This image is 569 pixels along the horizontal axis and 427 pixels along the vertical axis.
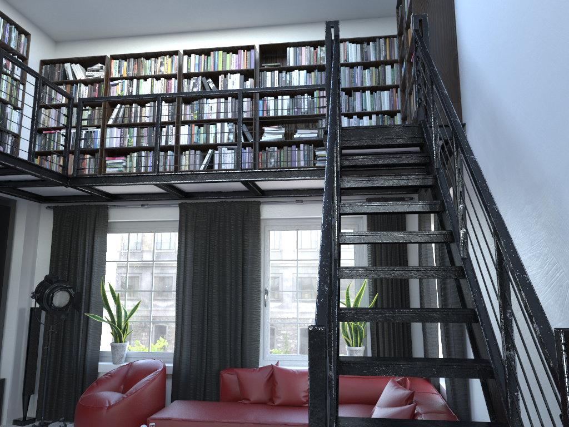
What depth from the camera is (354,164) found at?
304cm

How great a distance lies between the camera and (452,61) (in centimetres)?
346

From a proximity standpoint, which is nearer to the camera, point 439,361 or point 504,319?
point 504,319

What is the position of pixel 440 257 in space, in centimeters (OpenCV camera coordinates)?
(115, 47, 362)

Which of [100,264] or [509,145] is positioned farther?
[100,264]

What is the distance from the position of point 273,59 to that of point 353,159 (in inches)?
125

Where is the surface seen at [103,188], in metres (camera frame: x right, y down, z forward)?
(-1.98, -0.06, 5.39)

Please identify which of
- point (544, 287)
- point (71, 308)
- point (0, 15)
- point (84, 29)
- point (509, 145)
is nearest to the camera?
point (544, 287)

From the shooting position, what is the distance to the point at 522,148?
7.20 ft

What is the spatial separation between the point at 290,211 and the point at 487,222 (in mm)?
3800

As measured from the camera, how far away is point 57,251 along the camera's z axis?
5676 millimetres

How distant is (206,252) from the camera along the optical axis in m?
5.40

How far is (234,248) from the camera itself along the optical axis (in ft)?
17.7

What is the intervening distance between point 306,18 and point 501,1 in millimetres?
3593

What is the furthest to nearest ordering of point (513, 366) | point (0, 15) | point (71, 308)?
point (71, 308) → point (0, 15) → point (513, 366)

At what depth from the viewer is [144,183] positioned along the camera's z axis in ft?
15.6

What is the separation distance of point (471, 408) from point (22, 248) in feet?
16.0

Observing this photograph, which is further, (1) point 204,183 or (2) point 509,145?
(1) point 204,183

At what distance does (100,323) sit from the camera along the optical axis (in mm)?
5498

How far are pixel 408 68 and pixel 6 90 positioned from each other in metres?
3.95

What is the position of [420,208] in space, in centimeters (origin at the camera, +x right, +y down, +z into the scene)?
(71, 8, 257)

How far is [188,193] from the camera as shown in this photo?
563 cm

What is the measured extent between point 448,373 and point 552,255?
2.04 feet
